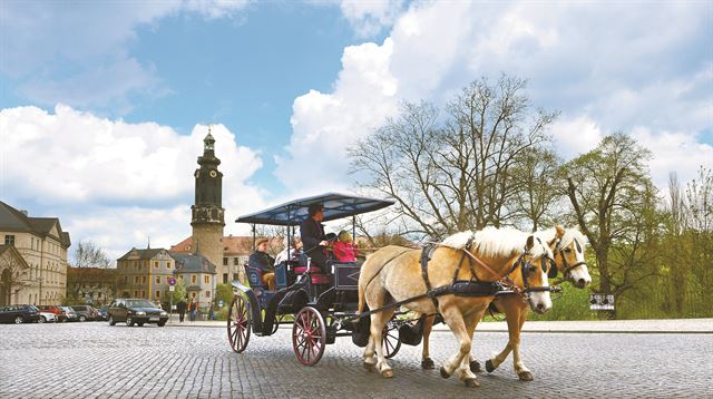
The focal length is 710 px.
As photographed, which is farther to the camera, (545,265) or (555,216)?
(555,216)

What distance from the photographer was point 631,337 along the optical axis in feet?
67.0

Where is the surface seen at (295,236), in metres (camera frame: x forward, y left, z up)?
(14.14, 1.21, -0.74)

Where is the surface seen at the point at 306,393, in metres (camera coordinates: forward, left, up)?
(8.27, 0.58, -2.26)

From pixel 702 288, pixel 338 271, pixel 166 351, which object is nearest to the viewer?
pixel 338 271

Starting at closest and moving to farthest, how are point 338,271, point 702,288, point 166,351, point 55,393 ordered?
point 55,393 < point 338,271 < point 166,351 < point 702,288

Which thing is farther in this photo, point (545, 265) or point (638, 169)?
point (638, 169)

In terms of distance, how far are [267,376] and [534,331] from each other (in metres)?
14.8

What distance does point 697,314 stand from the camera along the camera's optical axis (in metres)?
33.6

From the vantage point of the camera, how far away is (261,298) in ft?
43.8

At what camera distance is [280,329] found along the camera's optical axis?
94.9 feet

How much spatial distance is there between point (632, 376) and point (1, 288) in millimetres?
73751

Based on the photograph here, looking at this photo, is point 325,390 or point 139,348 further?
point 139,348

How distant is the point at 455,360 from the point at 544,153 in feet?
93.7

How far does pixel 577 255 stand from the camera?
9430 millimetres

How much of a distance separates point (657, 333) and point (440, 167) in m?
16.3

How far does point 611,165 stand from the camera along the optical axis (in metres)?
37.5

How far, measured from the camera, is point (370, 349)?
10508 mm

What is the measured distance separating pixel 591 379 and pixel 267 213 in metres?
6.59

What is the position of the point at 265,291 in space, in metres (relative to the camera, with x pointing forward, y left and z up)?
(13.29, 1.70, -1.72)

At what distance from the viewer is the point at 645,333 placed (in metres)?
22.1

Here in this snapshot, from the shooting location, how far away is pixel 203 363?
481 inches

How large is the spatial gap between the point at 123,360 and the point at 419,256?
6.54 metres
